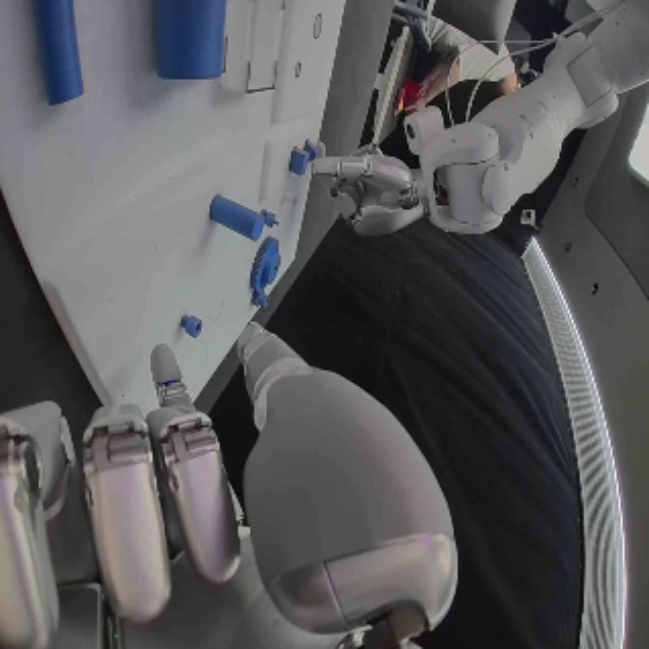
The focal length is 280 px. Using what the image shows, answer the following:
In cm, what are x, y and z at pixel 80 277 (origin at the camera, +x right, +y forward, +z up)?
(-10.6, 9.0, 2.2)

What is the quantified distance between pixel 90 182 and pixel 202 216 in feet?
0.282

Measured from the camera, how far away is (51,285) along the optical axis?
0.079 meters

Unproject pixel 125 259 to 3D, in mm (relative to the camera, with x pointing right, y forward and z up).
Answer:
(-100, 117, 31)

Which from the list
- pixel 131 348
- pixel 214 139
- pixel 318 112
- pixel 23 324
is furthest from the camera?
pixel 318 112

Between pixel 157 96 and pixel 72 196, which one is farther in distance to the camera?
pixel 157 96

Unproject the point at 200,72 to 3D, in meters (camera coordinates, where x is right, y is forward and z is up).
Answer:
(-0.050, 0.102, 0.097)

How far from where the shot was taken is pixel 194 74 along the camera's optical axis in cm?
10.1

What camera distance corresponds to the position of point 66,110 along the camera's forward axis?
66mm

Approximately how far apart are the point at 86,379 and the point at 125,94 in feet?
0.442

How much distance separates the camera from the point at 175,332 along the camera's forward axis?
0.612 feet

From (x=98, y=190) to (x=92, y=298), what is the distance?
0.043 meters

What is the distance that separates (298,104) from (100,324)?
264 mm

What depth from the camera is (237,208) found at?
0.177m

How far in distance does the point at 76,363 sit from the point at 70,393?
0.057 feet

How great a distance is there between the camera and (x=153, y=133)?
0.118 meters

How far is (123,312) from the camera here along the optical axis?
12.4 cm

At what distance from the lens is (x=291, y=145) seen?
0.973 feet

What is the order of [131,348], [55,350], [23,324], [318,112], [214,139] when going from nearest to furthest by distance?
[23,324]
[55,350]
[131,348]
[214,139]
[318,112]

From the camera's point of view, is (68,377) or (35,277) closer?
(35,277)

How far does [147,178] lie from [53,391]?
113 mm

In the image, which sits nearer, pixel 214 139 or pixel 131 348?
pixel 131 348

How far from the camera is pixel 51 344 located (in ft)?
0.315
